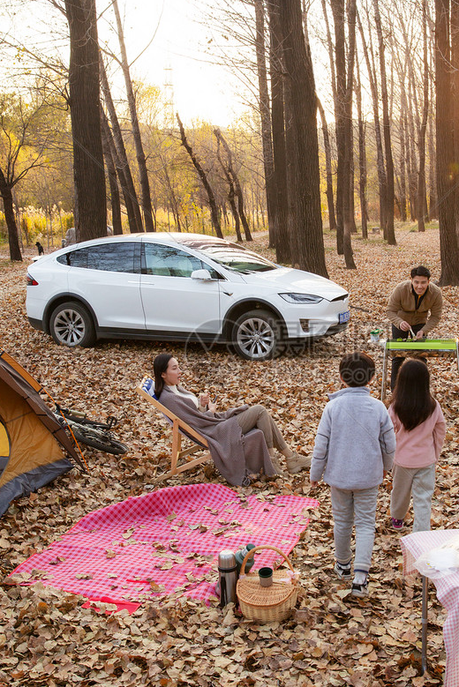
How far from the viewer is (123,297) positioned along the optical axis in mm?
10338

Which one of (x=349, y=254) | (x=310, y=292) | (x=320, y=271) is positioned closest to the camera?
(x=310, y=292)

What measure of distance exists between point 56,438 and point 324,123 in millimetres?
27528

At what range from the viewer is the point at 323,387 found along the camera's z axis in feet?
28.8

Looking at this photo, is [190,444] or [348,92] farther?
[348,92]

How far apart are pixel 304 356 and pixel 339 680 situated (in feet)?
21.4

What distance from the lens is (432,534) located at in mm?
3544

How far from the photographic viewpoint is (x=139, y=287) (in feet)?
33.5

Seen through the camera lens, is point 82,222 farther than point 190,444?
Yes

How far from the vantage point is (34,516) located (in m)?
6.06

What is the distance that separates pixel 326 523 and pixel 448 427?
2.35 metres

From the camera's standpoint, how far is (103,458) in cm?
721

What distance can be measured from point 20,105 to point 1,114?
3.68ft

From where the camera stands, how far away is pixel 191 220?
6508cm

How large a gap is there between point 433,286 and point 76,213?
896 cm

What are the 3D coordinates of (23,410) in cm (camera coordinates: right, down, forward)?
(-202, 66, 675)

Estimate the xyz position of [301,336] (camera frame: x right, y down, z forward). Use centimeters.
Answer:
(105, -10, 959)

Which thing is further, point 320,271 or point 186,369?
point 320,271

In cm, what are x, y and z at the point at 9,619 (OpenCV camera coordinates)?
(-145, 184, 454)

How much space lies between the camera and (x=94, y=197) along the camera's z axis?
46.0 feet

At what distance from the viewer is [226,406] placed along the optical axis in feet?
27.1

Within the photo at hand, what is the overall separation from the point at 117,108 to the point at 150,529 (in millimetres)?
28177

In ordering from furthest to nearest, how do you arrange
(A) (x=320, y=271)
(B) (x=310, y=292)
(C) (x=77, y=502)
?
1. (A) (x=320, y=271)
2. (B) (x=310, y=292)
3. (C) (x=77, y=502)
